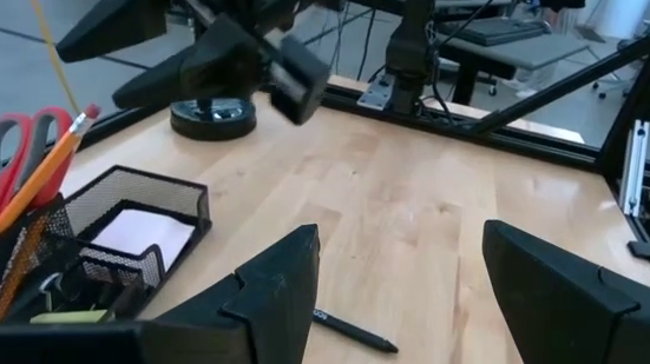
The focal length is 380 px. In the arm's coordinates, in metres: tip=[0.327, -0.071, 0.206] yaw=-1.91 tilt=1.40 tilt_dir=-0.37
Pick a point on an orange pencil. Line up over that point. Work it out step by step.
Orange pencil: at (52, 166)
Spot straight below the gripper: below the image
Error right in the image ≈ -0.210 m
Error up in the image ≈ 0.137 m
Image right, in the arm's axes = (cos(yaw), sin(yaw)) = (cos(-1.91), sin(-1.91)) = (-0.333, -0.943)
Image up, in the arm's axes = (-sin(yaw), cos(yaw)) = (0.943, -0.333)
Move = error right × image right + error up × image up = -0.210 × (-0.333, -0.943) + 0.137 × (0.943, -0.333) = (0.199, 0.152) m
Target = tip + move = (0.327, -0.071) + (0.199, 0.152) = (0.526, 0.081) m
Length of the move = √(0.199² + 0.152²) = 0.250 m
Lined up before moving (within 0.02 m)? 0.250 ≥ 0.02, so no
